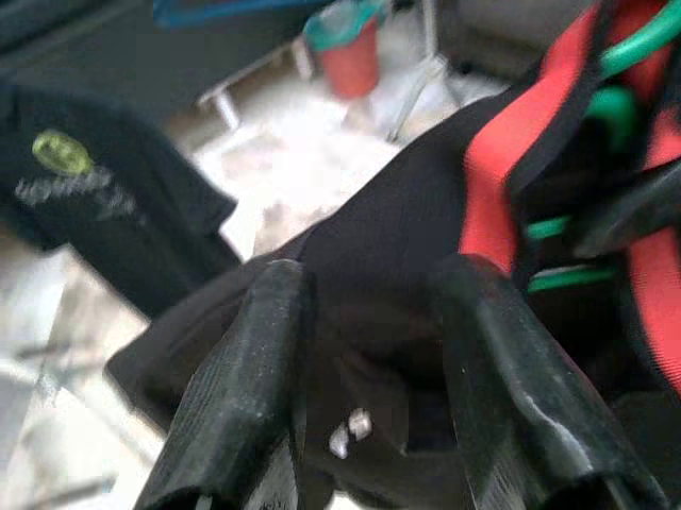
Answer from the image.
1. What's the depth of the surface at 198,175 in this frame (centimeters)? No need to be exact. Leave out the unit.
59
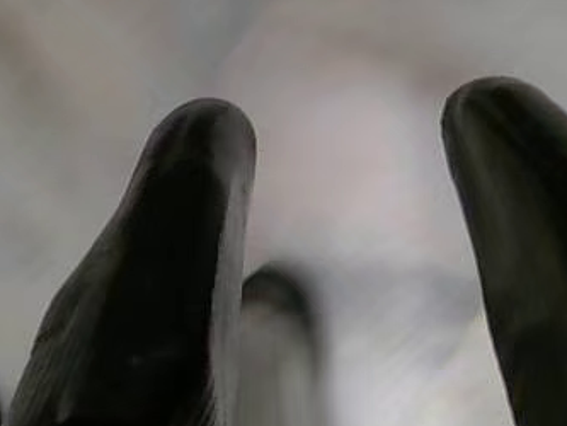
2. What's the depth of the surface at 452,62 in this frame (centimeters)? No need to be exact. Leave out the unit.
60
